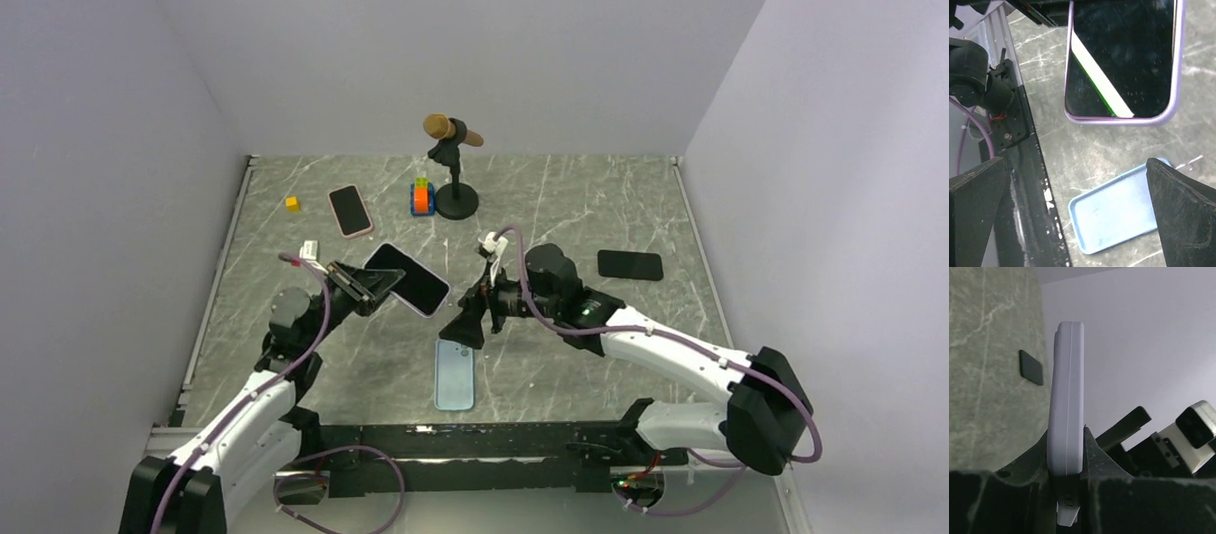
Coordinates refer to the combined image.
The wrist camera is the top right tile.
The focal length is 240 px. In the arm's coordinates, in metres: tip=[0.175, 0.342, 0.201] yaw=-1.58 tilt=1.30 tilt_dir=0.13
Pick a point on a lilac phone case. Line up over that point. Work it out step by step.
Lilac phone case: at (1122, 120)
Where the gripper would land: (1146, 199)
Gap right in the image: about 0.033 m, ignoring height (the point only appears left of the landing spot because of the viewpoint)
Gap up in the image: about 0.021 m
Image right, in the arm's axes = (cos(yaw), sin(yaw)) = (cos(-1.58), sin(-1.58)) = (-0.009, -1.000)
Image up, in the arm's axes = (-sin(yaw), cos(yaw)) = (1.000, -0.009)
Move = gap right * image right + gap up * image up = 0.033 * (-0.009, -1.000) + 0.021 * (1.000, -0.009) = (0.021, -0.033) m
Goal = tip + move = (0.175, 0.342) + (0.021, -0.033) = (0.196, 0.309) m
Length of the move = sqrt(0.021^2 + (-0.033)^2) = 0.039 m
Already lined up (within 0.02 m)? 0.039 >= 0.02, so no
